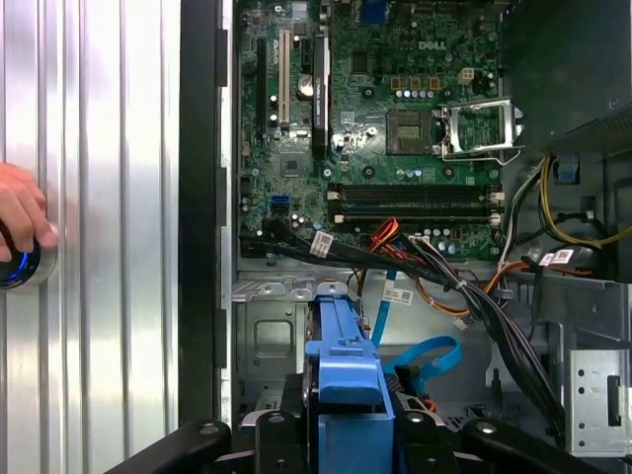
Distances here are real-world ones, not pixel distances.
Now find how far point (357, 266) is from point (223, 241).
They're about 12.2 cm apart.

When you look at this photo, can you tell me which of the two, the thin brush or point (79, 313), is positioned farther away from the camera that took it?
I can't answer that: there isn't a thin brush in the photo.

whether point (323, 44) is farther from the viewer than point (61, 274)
No.

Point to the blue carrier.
(347, 366)

